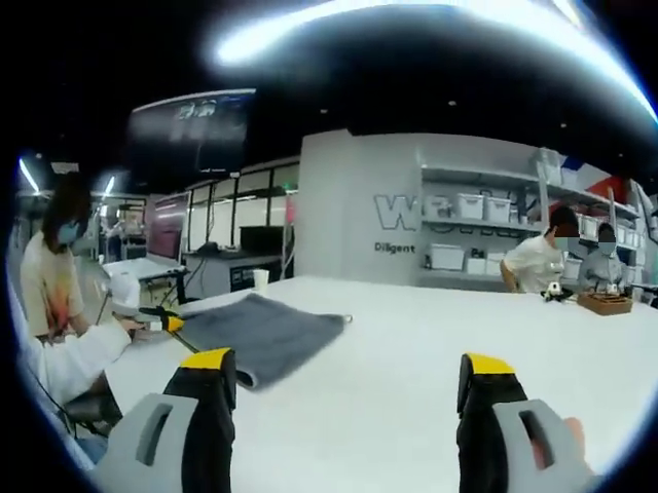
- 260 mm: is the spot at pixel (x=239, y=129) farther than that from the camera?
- yes
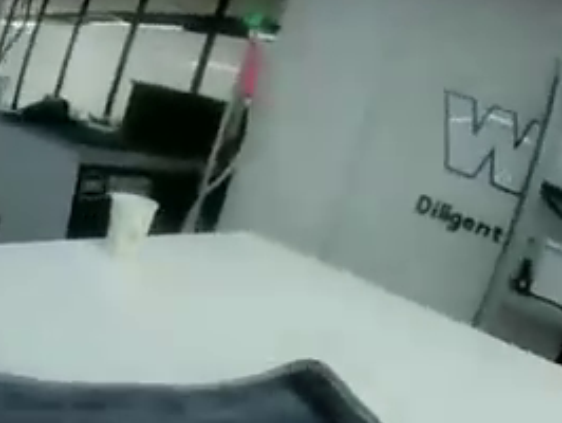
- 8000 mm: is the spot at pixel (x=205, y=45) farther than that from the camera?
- no
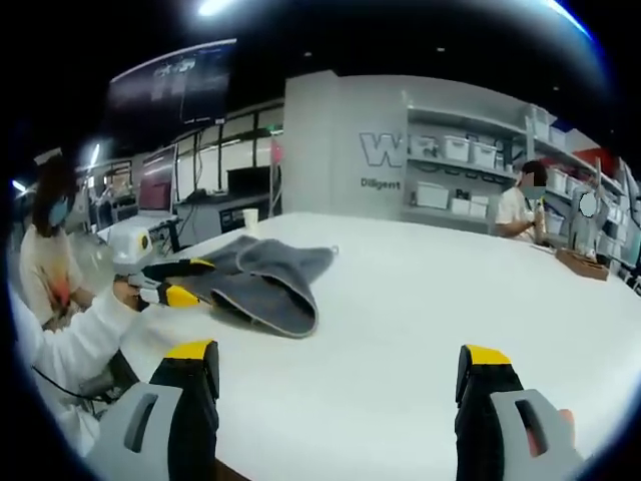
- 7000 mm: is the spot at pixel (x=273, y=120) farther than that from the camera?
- no
